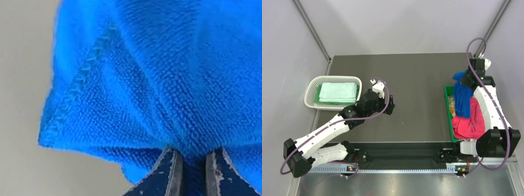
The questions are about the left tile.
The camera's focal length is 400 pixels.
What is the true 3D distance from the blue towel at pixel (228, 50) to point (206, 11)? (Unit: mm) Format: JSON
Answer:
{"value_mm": 17}
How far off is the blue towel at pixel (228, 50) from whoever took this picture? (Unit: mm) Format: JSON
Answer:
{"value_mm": 139}
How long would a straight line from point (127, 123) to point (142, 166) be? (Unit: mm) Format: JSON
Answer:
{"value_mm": 16}
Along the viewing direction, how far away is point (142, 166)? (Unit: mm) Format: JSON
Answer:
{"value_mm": 141}
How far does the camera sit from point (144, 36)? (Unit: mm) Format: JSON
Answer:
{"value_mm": 136}
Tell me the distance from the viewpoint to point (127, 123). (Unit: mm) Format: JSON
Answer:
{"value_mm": 141}
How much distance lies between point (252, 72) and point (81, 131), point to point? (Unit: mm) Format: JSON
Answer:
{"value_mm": 65}
